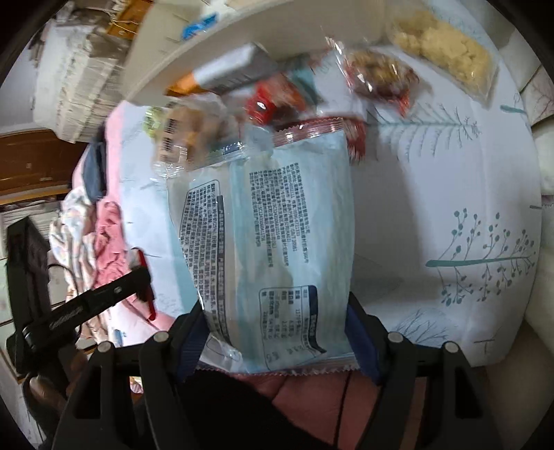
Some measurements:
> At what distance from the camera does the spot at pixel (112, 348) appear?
6.1 centimetres.
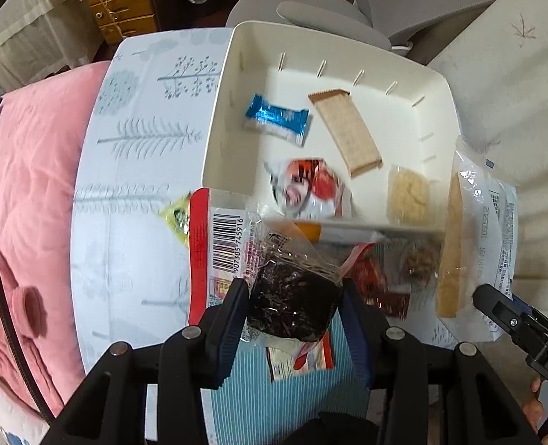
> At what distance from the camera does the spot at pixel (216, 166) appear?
25.7 centimetres.
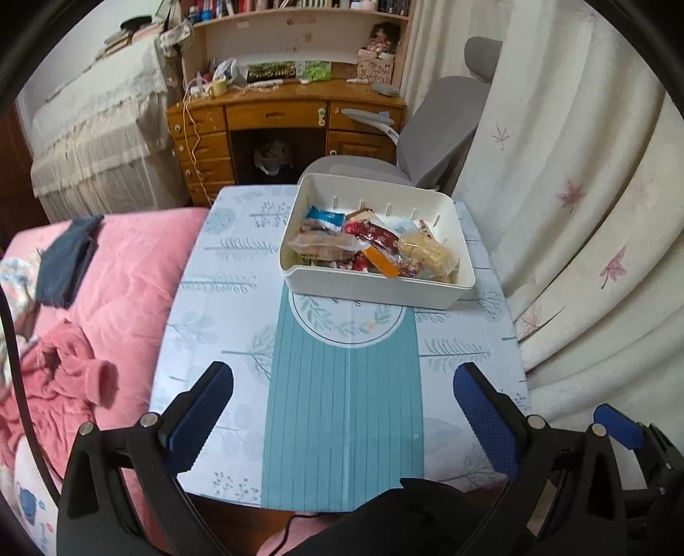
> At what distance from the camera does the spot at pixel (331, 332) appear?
41.7 centimetres.
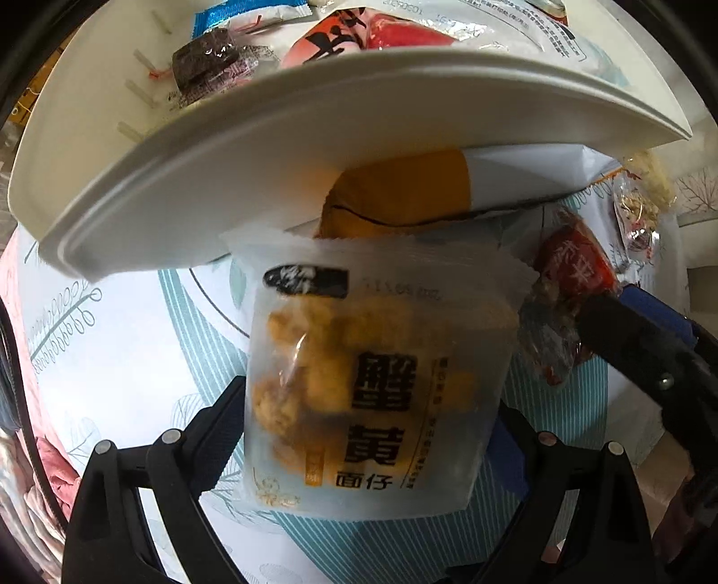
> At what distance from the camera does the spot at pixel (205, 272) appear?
11.6 centimetres.
